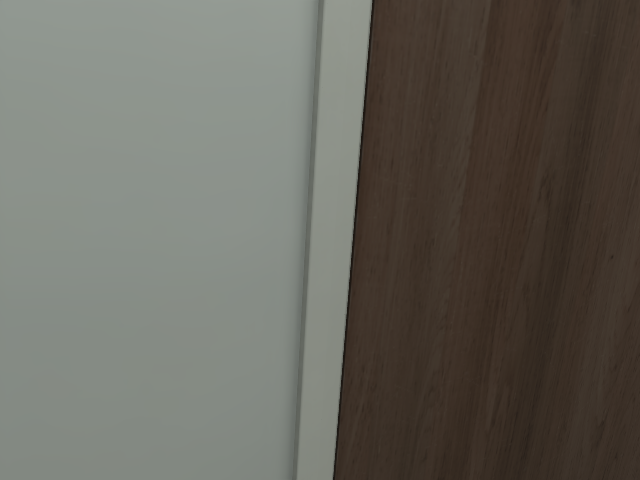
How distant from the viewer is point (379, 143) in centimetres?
55.1

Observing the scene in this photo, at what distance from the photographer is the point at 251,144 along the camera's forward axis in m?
0.494

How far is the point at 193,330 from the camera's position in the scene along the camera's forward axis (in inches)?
20.66

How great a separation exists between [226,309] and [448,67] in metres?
0.351

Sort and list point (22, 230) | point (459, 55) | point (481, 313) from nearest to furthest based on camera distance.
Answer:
point (22, 230), point (459, 55), point (481, 313)

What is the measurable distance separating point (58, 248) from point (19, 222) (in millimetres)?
37

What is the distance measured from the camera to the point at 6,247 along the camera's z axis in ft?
1.427

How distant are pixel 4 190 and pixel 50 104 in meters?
0.080

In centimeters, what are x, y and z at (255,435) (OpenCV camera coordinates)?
(-7.4, 22.5, 59.3)

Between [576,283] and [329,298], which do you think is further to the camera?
[576,283]

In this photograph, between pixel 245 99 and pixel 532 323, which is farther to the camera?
pixel 532 323

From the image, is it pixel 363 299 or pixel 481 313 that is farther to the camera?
pixel 481 313

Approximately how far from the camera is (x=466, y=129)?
590 millimetres

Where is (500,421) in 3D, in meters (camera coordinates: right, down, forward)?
(0.268, 0.270, 0.765)

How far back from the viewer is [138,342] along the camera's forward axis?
50.5 centimetres

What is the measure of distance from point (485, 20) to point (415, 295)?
12.62 inches

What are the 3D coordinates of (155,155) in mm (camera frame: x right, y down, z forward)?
(-147, -76, 462)

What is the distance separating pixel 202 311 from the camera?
0.523 meters

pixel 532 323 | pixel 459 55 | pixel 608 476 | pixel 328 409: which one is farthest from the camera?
pixel 608 476

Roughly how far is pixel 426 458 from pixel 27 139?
24.71 inches

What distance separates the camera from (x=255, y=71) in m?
0.475

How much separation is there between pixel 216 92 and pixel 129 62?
0.250 ft

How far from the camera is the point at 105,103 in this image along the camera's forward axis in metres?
0.434
